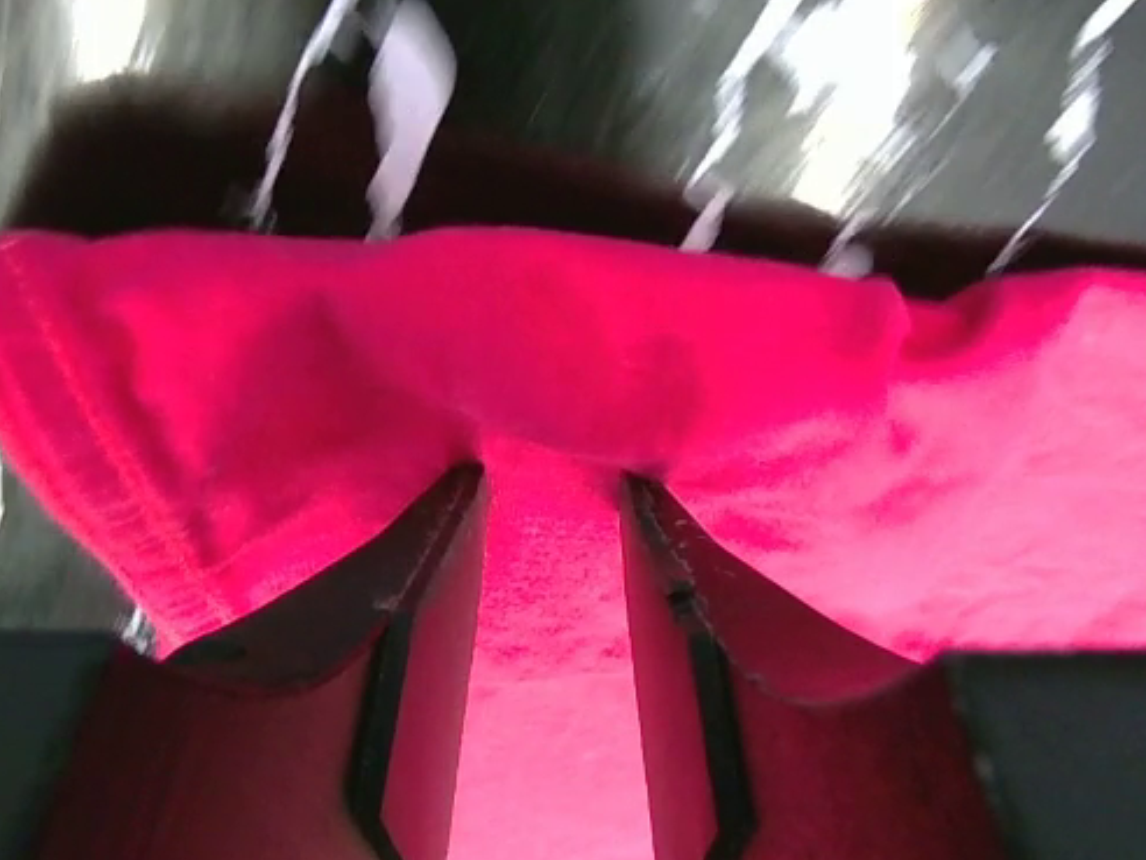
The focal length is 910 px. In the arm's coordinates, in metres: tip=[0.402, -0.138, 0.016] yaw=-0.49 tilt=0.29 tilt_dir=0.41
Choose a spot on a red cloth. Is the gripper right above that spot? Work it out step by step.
Red cloth: pixel (1051, 457)
Going straight down, the gripper lands at: (548, 492)
Gap right in the picture ≈ 0.087 m
Gap up in the picture ≈ 0.002 m
Picture right, in the arm's axes = (cos(yaw), sin(yaw)) = (cos(-0.49), sin(-0.49)) = (0.882, -0.471)
Picture up, in the arm's axes = (-sin(yaw), cos(yaw)) = (0.471, 0.882)
Move = gap right × picture right + gap up × picture up = 0.087 × (0.882, -0.471) + 0.002 × (0.471, 0.882) = (0.078, -0.039) m
New position = tip + move = (0.402, -0.138) + (0.078, -0.039) = (0.480, -0.177) m
Length of the move = √(0.078² + (-0.039)²) = 0.087 m
Lined up (within 0.02 m)? 0.087 ≥ 0.02, so no
